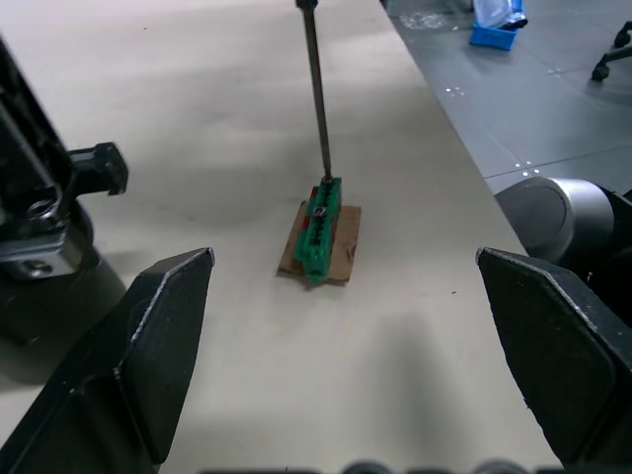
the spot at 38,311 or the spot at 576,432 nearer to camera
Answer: spot at 576,432
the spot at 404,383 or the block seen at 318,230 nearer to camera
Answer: spot at 404,383
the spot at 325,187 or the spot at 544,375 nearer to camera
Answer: spot at 544,375
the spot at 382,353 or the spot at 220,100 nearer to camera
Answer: spot at 382,353
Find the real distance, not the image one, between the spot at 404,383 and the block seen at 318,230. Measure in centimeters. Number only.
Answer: 6.0
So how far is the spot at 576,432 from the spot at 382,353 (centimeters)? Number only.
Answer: 6.9
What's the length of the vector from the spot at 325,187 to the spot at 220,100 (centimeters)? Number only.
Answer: 10.6
